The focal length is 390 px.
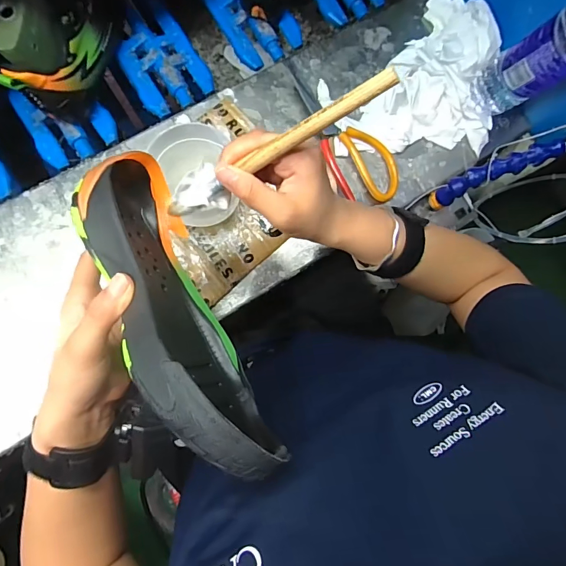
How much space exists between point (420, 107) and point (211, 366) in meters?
0.428

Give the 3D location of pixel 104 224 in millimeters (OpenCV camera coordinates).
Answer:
(-112, -36, 250)

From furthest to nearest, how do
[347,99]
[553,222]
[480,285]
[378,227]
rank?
[553,222] → [480,285] → [378,227] → [347,99]

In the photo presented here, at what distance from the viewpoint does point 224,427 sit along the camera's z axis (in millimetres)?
190

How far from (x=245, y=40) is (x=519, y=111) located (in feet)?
1.265

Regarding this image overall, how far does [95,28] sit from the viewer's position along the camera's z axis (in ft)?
1.552

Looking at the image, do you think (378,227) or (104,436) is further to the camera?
(378,227)

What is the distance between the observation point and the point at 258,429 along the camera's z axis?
0.250 m

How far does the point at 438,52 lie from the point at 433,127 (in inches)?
3.62

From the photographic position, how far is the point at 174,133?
0.410m

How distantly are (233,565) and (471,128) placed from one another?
0.559 meters

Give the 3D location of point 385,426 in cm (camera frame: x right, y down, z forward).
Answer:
(6.4, 8.9, 23.7)

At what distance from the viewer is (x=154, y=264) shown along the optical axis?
295 mm

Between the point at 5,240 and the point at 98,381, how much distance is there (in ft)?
0.957

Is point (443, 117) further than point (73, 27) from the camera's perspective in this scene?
Yes

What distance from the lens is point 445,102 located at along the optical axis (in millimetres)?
504

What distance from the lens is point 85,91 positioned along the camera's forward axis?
48.2cm

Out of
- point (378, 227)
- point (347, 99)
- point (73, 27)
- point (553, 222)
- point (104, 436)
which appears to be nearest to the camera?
point (347, 99)

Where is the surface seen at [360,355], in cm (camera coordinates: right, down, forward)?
(6.4, 6.0, 31.8)

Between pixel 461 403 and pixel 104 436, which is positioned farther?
pixel 104 436

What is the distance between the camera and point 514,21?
48.2 centimetres

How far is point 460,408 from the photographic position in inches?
9.00

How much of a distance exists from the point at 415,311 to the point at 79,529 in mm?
919
